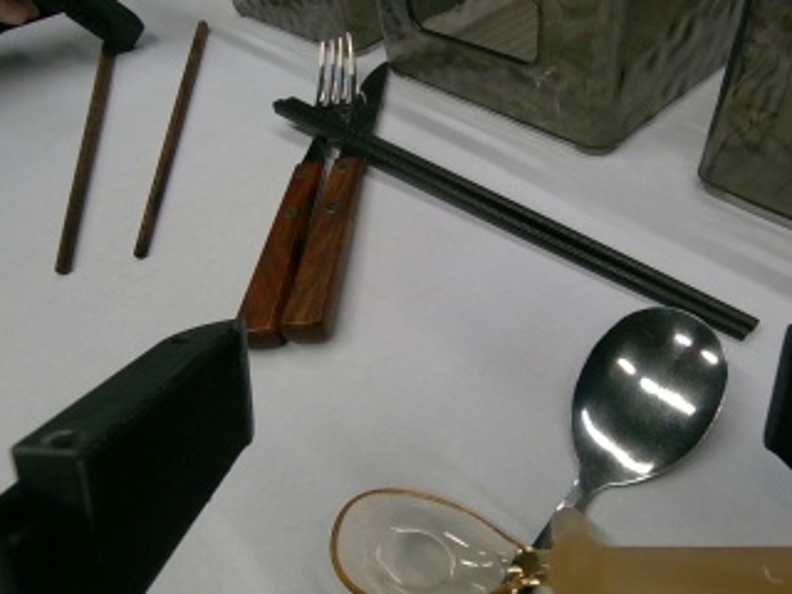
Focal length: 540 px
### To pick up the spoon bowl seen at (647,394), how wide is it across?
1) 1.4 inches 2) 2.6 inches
1

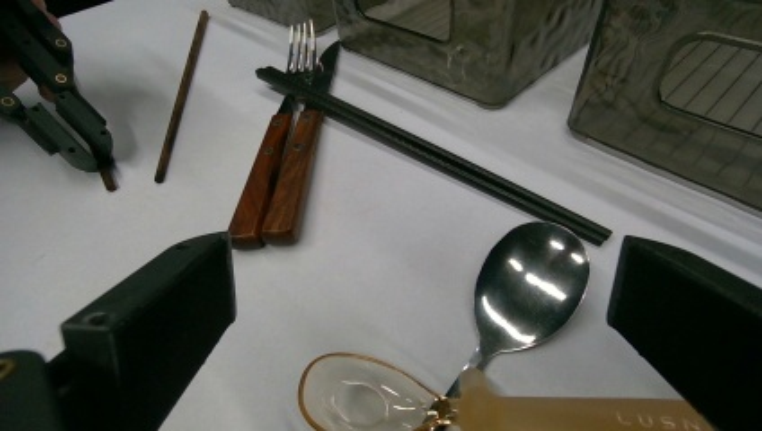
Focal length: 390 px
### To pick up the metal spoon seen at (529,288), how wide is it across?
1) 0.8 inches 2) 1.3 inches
2

